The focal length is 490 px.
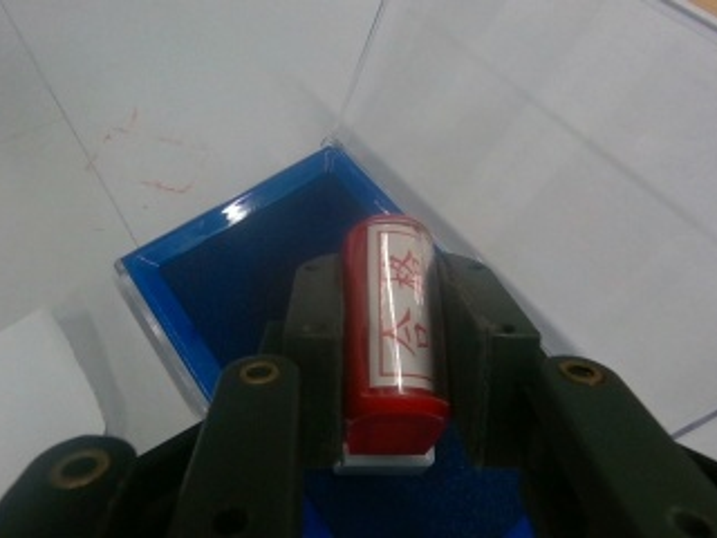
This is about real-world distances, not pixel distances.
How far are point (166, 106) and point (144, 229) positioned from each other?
0.063 meters

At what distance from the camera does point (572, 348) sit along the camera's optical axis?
15.7 cm

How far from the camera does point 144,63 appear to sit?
0.215m

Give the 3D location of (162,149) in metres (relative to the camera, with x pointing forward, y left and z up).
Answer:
(0.191, 0.078, 0.048)

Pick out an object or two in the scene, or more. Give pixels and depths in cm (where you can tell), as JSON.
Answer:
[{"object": "blue-lined clear plastic box", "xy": [209, 254]}, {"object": "red cylindrical stamp", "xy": [388, 326], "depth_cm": 8.9}]

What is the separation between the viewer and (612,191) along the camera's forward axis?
190 millimetres

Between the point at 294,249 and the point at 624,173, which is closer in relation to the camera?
the point at 294,249

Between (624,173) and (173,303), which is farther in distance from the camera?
(624,173)

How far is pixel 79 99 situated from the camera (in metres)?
0.202

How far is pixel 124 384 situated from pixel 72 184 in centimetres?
8.5

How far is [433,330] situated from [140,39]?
0.213 meters

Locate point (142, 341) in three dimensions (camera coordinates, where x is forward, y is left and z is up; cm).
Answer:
(15.0, 6.8, -2.3)

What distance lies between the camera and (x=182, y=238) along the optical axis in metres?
0.150

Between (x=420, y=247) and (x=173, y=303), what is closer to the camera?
(x=420, y=247)

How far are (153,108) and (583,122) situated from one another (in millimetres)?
182

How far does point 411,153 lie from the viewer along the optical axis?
19.6 cm

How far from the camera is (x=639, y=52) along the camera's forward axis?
0.238 meters

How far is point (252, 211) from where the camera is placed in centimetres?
15.8
